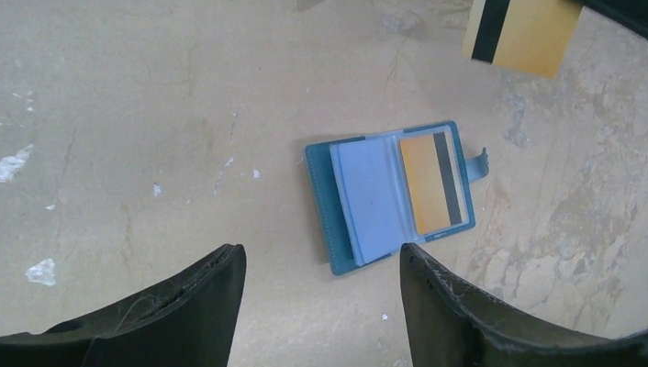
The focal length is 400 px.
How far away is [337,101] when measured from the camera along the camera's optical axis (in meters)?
0.333

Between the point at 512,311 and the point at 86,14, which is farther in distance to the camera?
the point at 86,14

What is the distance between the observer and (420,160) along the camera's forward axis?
0.354 metres

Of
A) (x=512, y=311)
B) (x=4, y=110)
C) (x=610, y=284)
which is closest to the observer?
(x=512, y=311)

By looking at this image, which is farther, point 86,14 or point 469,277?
point 469,277

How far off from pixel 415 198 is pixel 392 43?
0.464ft

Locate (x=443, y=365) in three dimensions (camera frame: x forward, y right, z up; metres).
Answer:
(0.088, 0.027, -0.041)

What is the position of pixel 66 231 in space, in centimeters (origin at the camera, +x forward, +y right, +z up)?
(26.3, -16.8, -3.2)

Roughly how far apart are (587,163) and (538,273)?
14.5 centimetres

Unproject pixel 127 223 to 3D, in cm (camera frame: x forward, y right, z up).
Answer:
(27.6, -13.5, -2.8)

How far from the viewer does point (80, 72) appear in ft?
0.890

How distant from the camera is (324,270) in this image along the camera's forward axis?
0.321 m

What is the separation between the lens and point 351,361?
0.325 m

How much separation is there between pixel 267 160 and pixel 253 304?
11.1 centimetres

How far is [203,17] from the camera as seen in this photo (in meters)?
0.300

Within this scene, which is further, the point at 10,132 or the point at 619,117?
the point at 619,117

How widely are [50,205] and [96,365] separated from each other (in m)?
0.249

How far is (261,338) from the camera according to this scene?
0.302 m

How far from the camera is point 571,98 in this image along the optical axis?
43.1 centimetres

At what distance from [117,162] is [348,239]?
6.79 inches

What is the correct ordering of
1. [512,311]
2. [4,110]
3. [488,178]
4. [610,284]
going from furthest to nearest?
[610,284], [488,178], [4,110], [512,311]

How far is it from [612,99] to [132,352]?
0.558m

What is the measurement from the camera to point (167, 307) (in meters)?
0.085
